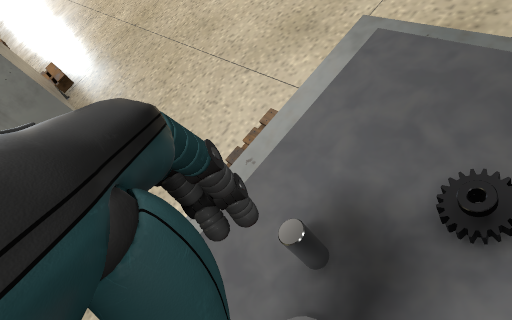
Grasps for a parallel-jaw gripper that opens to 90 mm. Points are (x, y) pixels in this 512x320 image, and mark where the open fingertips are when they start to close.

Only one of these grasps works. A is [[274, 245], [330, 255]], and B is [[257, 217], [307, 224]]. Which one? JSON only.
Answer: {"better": "A", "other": "finger_hits_object"}

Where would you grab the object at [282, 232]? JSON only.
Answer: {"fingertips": [[286, 261], [320, 225]]}

